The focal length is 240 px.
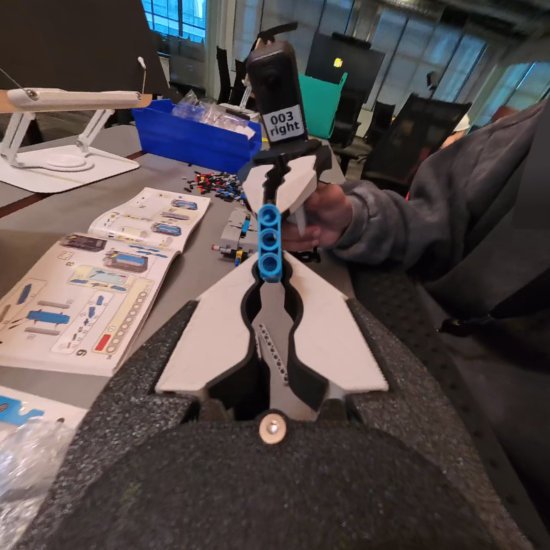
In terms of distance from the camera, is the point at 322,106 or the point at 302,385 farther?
the point at 322,106

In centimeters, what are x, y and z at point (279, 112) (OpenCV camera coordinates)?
(0.6, -16.8, 24.4)

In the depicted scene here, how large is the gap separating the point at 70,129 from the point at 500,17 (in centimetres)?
690.5

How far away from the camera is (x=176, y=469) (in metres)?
0.045

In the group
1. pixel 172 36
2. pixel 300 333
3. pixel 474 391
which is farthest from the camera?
pixel 172 36

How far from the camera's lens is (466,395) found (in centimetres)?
23.7

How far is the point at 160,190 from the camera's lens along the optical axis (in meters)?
0.464

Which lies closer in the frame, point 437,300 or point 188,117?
point 437,300

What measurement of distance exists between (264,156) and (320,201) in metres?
0.076

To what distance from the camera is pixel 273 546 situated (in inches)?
1.47

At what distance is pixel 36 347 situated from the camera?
0.203 meters

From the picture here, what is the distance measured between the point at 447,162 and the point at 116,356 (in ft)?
1.699

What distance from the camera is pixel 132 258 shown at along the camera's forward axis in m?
0.287

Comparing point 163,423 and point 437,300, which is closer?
point 163,423

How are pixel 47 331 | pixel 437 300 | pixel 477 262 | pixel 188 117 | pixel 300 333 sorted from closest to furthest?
pixel 300 333 → pixel 47 331 → pixel 477 262 → pixel 437 300 → pixel 188 117

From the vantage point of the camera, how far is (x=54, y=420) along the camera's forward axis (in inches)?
6.73

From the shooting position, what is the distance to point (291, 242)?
27.7 cm

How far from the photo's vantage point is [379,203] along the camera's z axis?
0.346 m

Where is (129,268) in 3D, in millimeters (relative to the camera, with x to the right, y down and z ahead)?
(-169, -8, 277)

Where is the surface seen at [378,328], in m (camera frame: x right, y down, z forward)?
(0.036, 0.018, 0.082)

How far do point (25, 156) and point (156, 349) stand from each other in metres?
0.619

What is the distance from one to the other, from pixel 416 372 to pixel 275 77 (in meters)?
0.262
